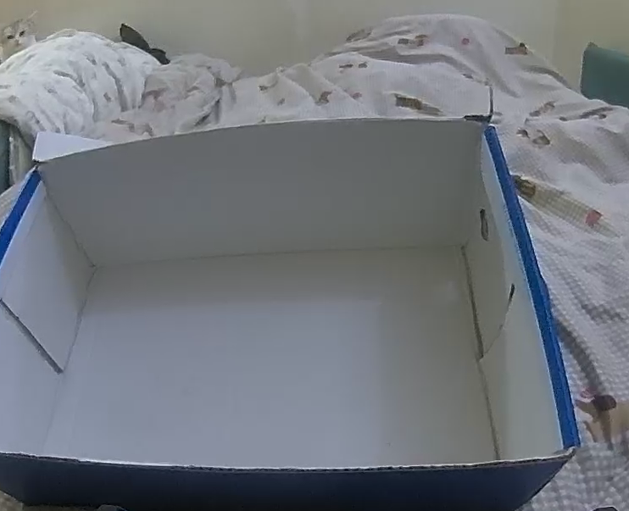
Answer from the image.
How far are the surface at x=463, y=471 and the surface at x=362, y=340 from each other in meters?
0.177

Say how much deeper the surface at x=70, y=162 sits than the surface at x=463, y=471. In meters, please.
0.172

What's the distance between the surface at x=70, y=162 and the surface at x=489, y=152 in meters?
0.297

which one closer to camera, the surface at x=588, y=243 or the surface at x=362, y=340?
surface at x=362, y=340

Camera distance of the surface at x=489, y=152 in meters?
0.317

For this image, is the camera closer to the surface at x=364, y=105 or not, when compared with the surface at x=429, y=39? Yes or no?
Yes.

